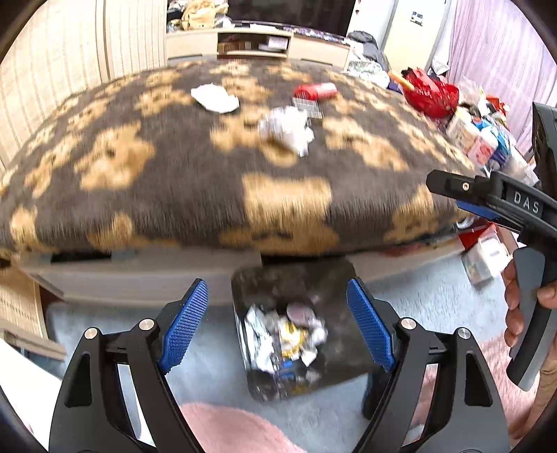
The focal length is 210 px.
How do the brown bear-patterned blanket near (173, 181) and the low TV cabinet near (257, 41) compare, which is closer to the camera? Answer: The brown bear-patterned blanket is nearer.
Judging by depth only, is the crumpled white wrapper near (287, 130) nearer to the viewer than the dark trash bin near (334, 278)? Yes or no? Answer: Yes
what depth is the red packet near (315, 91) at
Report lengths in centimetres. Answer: Depth: 29.4 centimetres.
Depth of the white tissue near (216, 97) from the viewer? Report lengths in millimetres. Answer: Roughly 248 millimetres.
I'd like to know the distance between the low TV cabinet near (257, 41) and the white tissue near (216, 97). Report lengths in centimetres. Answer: Around 152.0 centimetres.
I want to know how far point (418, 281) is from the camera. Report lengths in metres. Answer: 0.610 metres from the camera.
